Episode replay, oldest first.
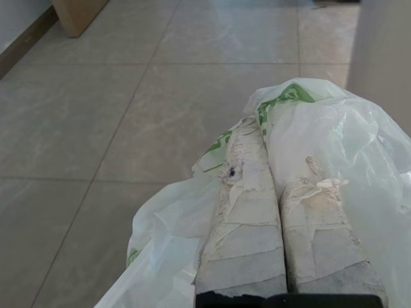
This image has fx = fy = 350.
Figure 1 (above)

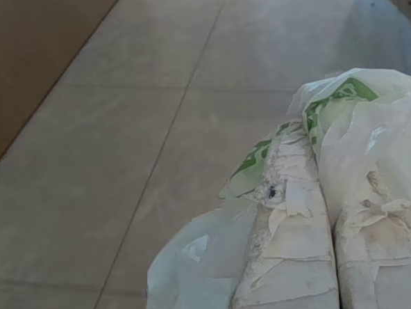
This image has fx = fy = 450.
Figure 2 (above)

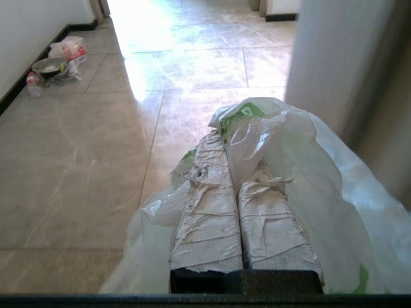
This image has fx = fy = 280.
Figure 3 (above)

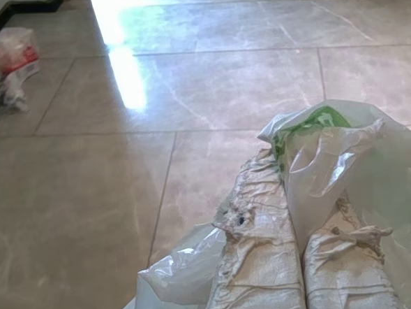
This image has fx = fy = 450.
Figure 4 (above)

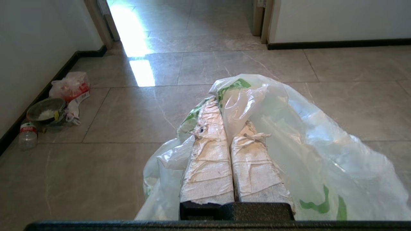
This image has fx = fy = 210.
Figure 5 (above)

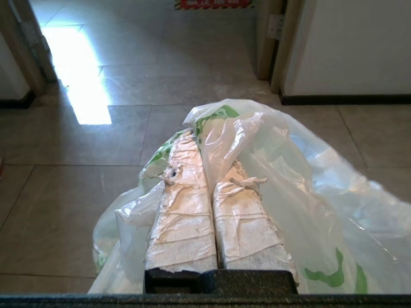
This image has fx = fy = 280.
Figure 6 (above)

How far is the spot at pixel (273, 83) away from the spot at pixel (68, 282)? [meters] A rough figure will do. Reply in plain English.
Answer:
Measured in 3D, the distance from the spot at pixel (273, 83) to the spot at pixel (68, 282) is 1.1 m.
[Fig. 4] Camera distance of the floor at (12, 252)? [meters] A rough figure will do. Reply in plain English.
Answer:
The distance between the lens and the floor at (12, 252) is 1.0 m.
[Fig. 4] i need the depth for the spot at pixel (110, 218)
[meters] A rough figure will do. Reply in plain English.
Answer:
Measured from the camera, the spot at pixel (110, 218) is 1.0 m away.
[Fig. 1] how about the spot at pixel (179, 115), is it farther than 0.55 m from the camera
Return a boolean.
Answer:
True
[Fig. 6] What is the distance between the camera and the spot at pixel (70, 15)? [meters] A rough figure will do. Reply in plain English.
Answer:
The scene depth at the spot at pixel (70, 15) is 2.1 m.
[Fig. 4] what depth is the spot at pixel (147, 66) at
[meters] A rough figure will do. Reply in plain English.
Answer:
Relative to the camera, the spot at pixel (147, 66) sits at a depth of 1.5 m.
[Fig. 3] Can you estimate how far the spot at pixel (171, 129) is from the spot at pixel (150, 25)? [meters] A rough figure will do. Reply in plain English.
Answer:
As the crow flies, the spot at pixel (150, 25) to the spot at pixel (171, 129) is 1.1 m.
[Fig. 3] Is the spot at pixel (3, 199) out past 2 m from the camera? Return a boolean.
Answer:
False
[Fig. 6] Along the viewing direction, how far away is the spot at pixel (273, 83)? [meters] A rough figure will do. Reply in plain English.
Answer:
Looking through the camera, the spot at pixel (273, 83) is about 1.3 m away.
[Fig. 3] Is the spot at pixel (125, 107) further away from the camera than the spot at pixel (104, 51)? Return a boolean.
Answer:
False
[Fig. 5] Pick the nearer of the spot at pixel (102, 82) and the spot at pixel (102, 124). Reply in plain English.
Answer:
Of the spot at pixel (102, 124) and the spot at pixel (102, 82), the one nearer the lens is the spot at pixel (102, 124).
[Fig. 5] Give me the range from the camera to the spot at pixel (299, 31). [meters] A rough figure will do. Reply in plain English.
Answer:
The spot at pixel (299, 31) lies at roughly 1.3 m from the camera.
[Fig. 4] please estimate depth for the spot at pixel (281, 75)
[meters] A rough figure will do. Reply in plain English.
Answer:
The camera sees the spot at pixel (281, 75) at a depth of 1.4 m.
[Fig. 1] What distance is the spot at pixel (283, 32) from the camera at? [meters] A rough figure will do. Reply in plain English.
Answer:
As far as I can tell, the spot at pixel (283, 32) is 1.5 m from the camera.
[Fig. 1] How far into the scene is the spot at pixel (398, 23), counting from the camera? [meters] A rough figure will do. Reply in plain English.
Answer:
The camera is separated from the spot at pixel (398, 23) by 0.4 m.
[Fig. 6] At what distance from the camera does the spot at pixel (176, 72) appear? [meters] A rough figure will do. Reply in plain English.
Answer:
The estimated depth of the spot at pixel (176, 72) from the camera is 1.5 m.
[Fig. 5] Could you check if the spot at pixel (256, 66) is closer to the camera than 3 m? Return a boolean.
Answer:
True
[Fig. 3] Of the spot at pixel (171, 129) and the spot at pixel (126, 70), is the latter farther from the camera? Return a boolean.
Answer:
True
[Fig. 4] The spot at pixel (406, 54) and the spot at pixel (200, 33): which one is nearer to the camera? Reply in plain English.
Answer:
In the depth comparison of the spot at pixel (406, 54) and the spot at pixel (200, 33), the closer one is the spot at pixel (406, 54).
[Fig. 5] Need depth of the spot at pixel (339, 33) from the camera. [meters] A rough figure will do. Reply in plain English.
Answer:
Along the camera's viewing axis, the spot at pixel (339, 33) is 1.3 m out.
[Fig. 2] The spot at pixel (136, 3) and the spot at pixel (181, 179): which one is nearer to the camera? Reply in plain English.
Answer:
Of the two, the spot at pixel (136, 3) and the spot at pixel (181, 179), the one nearest the camera is the spot at pixel (181, 179).
